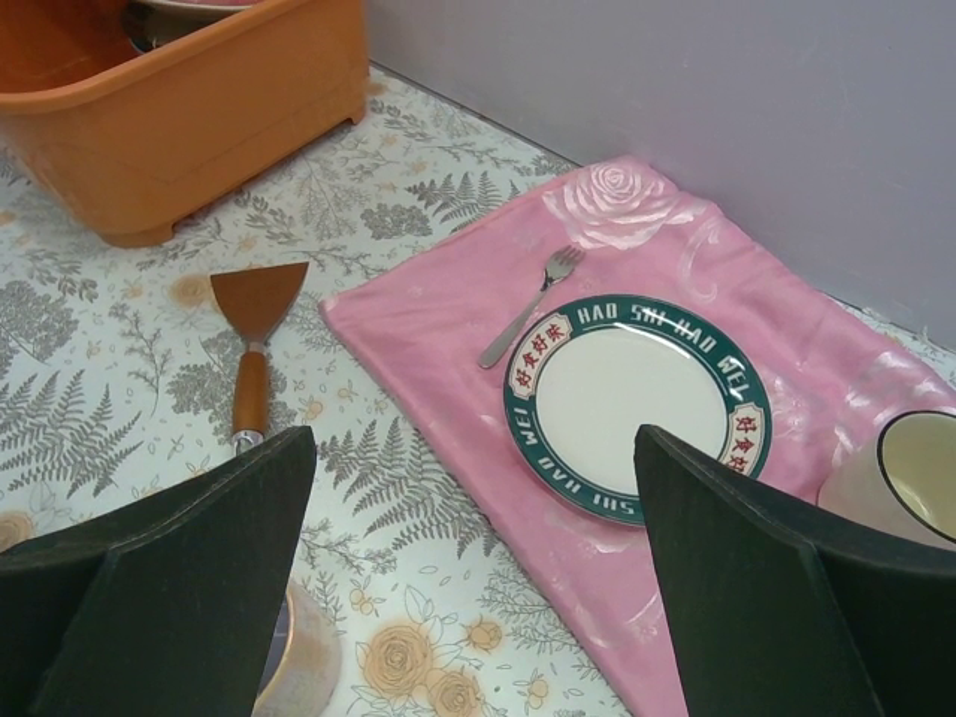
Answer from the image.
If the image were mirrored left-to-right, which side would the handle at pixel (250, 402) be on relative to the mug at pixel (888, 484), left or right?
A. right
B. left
A
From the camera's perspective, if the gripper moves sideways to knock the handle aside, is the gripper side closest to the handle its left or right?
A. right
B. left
B
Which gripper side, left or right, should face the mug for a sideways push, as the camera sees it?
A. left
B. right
B
